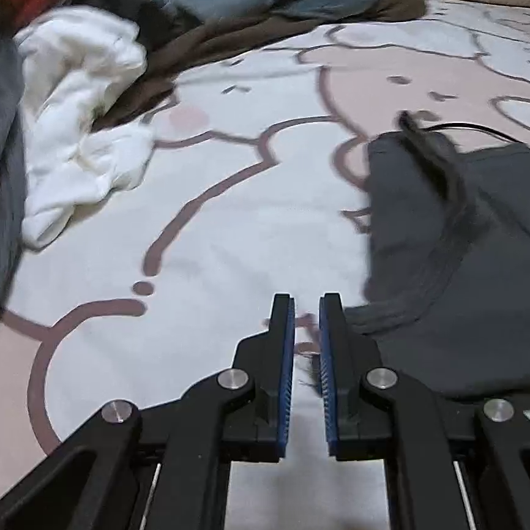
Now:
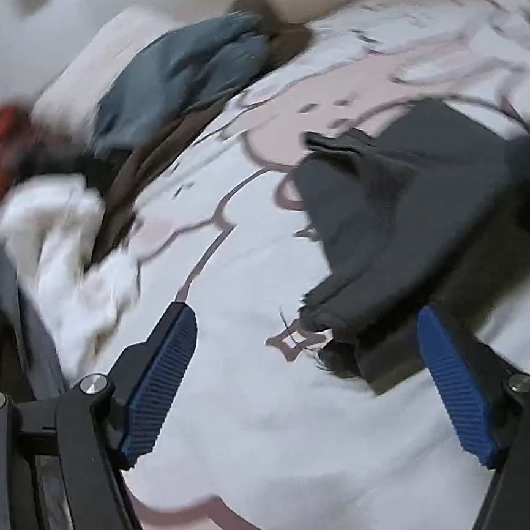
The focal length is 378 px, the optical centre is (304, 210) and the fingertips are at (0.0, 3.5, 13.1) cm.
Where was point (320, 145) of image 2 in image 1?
[415, 136]
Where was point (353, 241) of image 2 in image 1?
[407, 267]
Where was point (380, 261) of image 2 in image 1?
[432, 315]
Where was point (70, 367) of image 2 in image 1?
[34, 228]
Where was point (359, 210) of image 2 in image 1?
[432, 238]
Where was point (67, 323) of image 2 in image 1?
[50, 176]
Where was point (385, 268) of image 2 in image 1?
[431, 328]
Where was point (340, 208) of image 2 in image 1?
[412, 223]
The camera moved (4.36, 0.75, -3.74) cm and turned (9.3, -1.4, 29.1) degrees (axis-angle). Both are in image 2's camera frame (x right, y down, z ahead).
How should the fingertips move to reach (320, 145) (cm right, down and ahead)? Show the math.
In image 1: (415, 136)
Lens distortion: small
Corrected for the turn = (415, 136) rotated by (-9.3, 1.4, -29.1) degrees = (387, 150)
Parallax in x = 387 - 320 = 67 px
Pixels from centre = 387 - 304 = 83 px
Depth = (focal length * move right - pixels from centre * move ahead) / parallax = (378 * 4.36 - 83 * (-3.74)) / 67 = (1648.08 - (-310.42)) / 67 = 1958.5 / 67 = 29.2 cm
Right of the camera = (x - centre x) * depth / focal length = (320 - 304) * 29.2 / 378 = 1.2 cm
Down from the camera = (y - centre y) * depth / focal length = (145 - 210) * 29.2 / 378 = -5.0 cm
From the fingertips = (right, down, depth) - fingertips = (1.2, -5.0, 29.2) - (0.0, 3.5, 13.1) = (1.2, -8.5, 16.1) cm
Between the fingers? no
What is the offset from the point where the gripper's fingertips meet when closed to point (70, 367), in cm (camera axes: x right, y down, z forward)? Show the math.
In image 1: (34, 228)
Lens distortion: too large to triangulate
Depth by eye ≈ 24.0 cm
Right of the camera ≈ -18.7 cm
Down from the camera ≈ 12.6 cm
From the fingertips = (right, down, depth) - fingertips = (-18.7, 12.6, 24.0) - (0.0, 3.5, 13.1) = (-18.7, 9.1, 10.9) cm
Between the fingers? no
